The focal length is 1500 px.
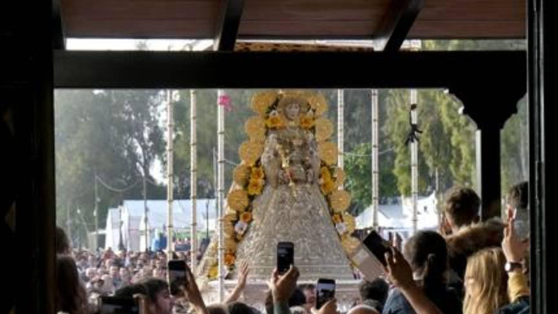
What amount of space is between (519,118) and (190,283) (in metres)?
34.4

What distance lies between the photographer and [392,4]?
827cm

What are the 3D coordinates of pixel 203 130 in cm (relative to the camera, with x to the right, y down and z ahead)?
(-211, -75, 4226)

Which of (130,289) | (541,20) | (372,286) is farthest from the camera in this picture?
(372,286)

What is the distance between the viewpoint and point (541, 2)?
19.8 ft

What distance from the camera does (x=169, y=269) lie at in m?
7.09

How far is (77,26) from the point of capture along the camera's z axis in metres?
8.52

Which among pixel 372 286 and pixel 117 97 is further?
pixel 117 97

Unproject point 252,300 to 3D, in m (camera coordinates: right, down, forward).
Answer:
(-0.29, 1.52, 15.88)

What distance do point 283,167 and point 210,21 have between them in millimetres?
8133

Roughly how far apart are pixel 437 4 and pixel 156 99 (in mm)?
34067

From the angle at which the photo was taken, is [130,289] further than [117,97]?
No

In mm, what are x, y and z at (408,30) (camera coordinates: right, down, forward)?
(734, -714, 8485)

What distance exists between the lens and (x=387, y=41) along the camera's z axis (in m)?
8.56

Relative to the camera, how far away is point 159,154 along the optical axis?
4180 centimetres

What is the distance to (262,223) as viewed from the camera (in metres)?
16.7

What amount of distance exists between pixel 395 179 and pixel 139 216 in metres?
8.78

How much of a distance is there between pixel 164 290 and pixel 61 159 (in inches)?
1303

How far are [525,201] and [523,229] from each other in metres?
0.33

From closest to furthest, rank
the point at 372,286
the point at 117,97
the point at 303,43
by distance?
the point at 372,286 < the point at 303,43 < the point at 117,97

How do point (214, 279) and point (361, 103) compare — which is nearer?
point (214, 279)

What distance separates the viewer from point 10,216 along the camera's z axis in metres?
5.54

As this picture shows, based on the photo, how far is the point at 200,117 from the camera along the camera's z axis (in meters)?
42.3
